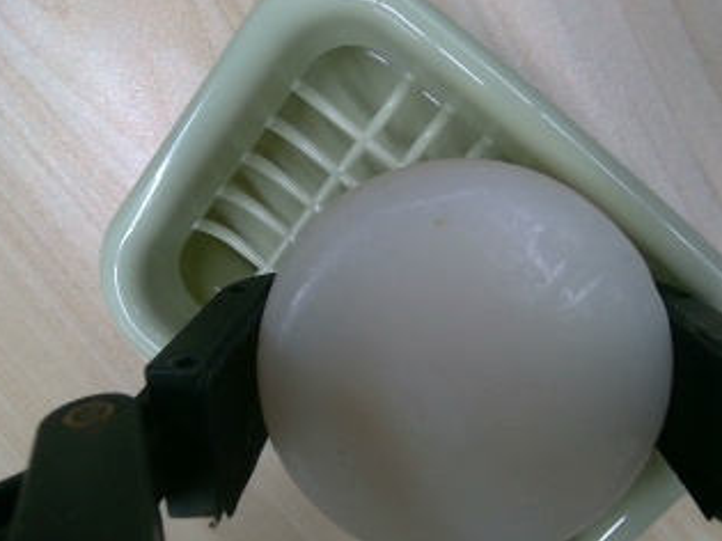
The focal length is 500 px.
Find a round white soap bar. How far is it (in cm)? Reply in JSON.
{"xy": [466, 338], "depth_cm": 7.1}
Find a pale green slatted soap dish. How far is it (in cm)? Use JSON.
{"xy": [356, 90], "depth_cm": 11.0}
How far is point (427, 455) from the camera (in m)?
0.074
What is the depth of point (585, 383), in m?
0.072
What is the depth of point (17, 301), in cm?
12.7
